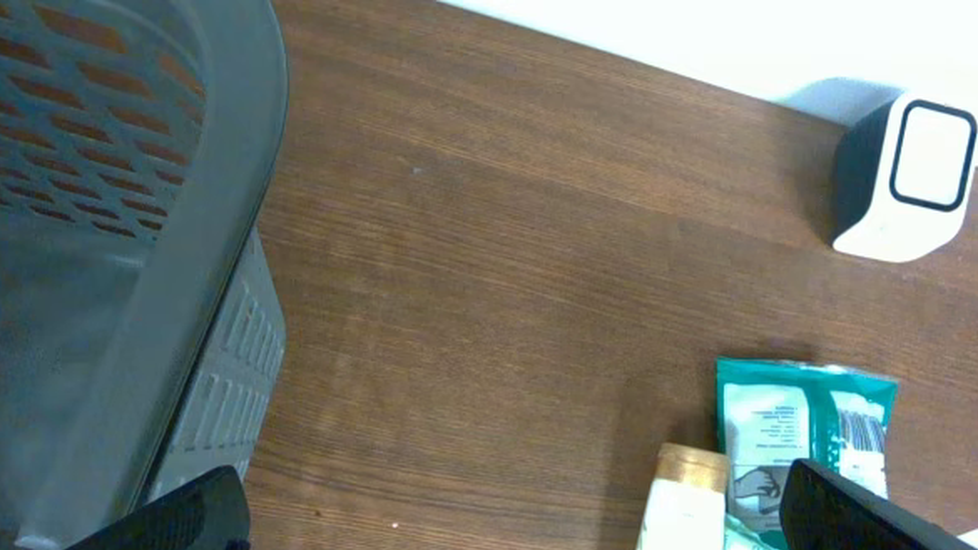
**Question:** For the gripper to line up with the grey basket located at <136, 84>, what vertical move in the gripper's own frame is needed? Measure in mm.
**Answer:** up by 57 millimetres

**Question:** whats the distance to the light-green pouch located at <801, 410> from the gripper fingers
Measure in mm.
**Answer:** about 388 millimetres

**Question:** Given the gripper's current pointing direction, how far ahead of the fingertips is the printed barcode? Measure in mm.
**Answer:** about 253 millimetres

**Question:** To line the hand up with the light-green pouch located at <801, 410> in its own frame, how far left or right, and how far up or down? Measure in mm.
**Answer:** right by 216 millimetres / down by 184 millimetres

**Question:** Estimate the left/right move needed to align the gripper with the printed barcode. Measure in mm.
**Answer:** right by 257 millimetres

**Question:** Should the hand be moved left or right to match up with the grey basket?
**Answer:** left

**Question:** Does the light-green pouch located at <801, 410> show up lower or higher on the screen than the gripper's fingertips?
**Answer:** higher

